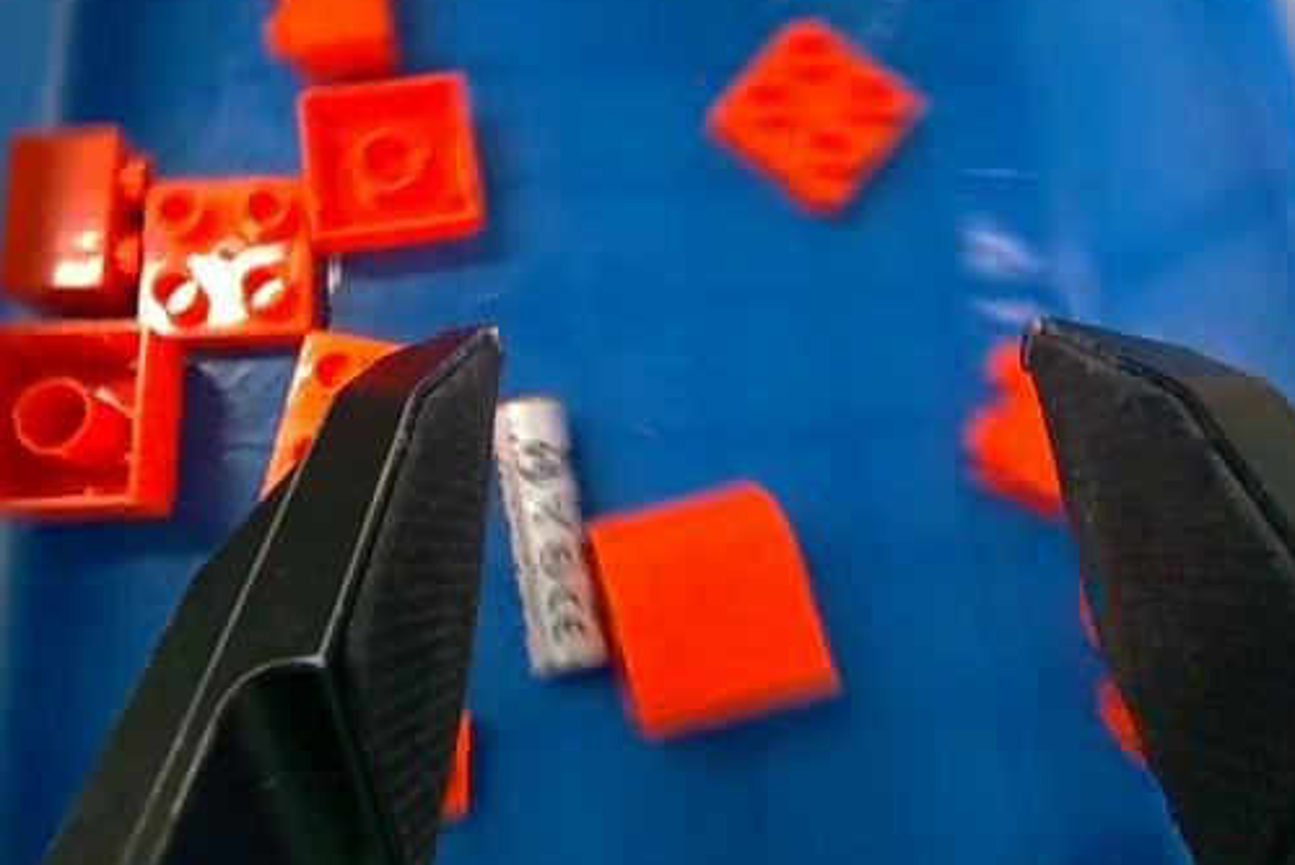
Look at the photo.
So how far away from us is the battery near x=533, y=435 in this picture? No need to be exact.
I'd estimate 18 cm.
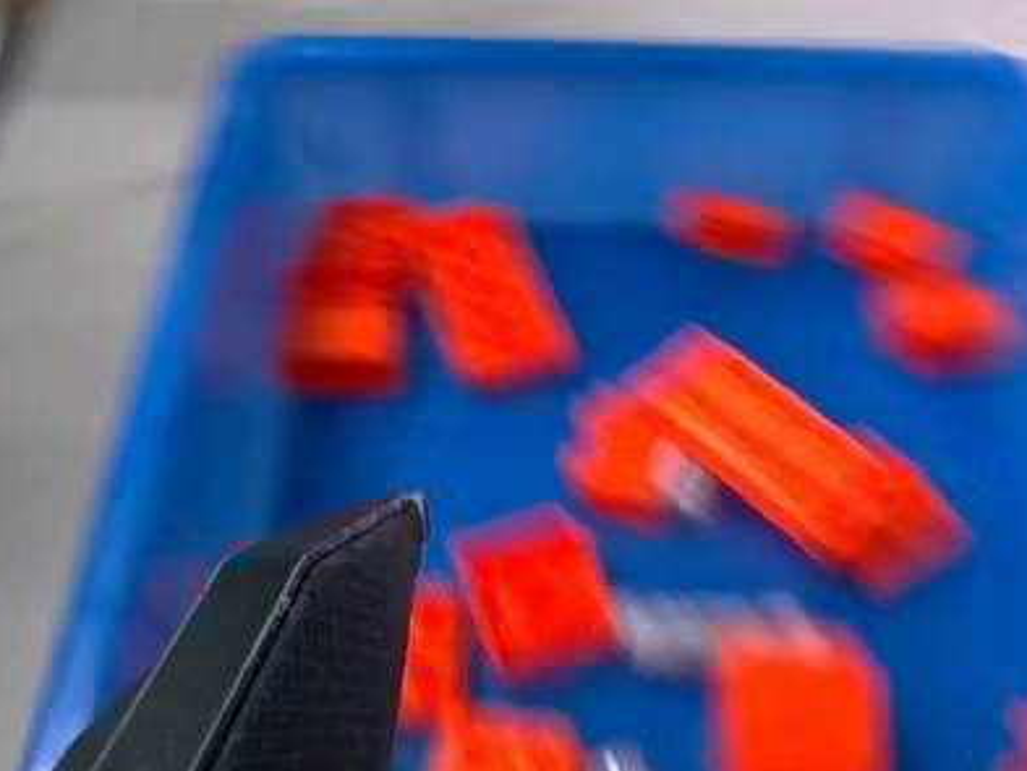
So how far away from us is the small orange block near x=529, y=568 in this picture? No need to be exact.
I'd estimate 24 cm.
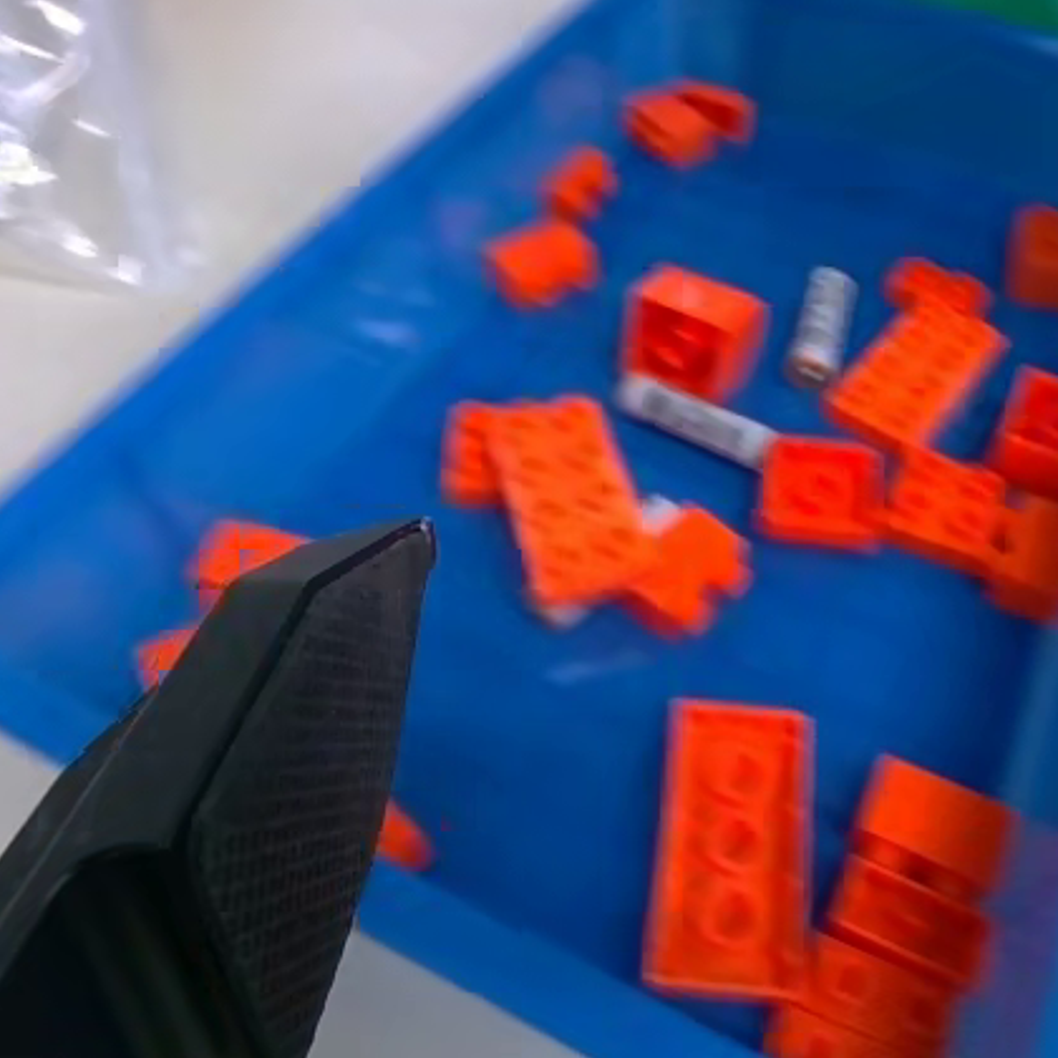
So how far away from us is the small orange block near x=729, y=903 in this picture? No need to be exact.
I'd estimate 20 cm.
